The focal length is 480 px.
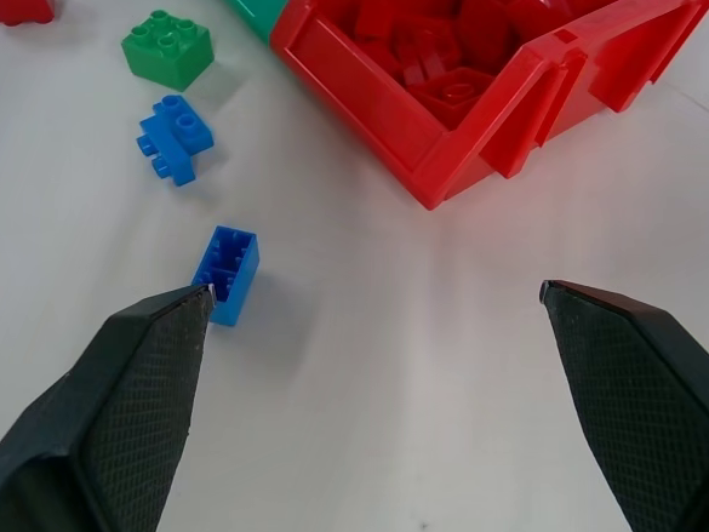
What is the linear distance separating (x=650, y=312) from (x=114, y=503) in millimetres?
82

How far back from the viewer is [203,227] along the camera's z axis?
226 millimetres

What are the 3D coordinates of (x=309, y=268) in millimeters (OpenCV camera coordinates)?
(-20, 1, 216)

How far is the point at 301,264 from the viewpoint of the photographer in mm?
217

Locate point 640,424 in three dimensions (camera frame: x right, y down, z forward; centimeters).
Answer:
(4.2, 2.3, 7.0)

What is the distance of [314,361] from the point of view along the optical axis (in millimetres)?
193

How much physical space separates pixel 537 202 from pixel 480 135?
74mm

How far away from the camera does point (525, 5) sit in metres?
0.244

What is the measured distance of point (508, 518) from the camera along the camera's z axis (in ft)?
0.545

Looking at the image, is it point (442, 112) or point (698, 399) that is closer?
point (698, 399)

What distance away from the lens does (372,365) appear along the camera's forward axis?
0.638ft

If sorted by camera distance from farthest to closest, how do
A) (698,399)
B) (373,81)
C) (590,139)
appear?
(590,139), (373,81), (698,399)

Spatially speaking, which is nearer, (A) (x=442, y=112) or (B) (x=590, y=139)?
(A) (x=442, y=112)

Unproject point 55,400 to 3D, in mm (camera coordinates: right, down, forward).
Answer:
(-38, 17, 60)

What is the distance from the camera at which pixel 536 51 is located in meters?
0.176

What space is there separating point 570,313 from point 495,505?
10.7 cm

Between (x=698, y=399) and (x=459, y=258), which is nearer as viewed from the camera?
(x=698, y=399)

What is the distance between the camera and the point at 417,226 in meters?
0.232

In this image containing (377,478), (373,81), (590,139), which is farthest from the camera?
(590,139)

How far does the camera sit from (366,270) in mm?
217

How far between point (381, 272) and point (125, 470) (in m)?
0.161

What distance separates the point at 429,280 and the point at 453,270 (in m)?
0.013

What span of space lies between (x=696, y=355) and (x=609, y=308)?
1.5 centimetres
